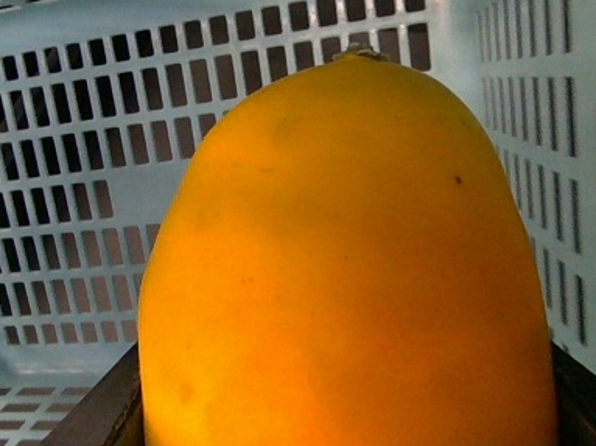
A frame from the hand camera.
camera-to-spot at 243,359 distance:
70 millimetres
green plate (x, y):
no green plate in view
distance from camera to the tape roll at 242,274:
not in view
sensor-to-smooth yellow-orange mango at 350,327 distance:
69 millimetres
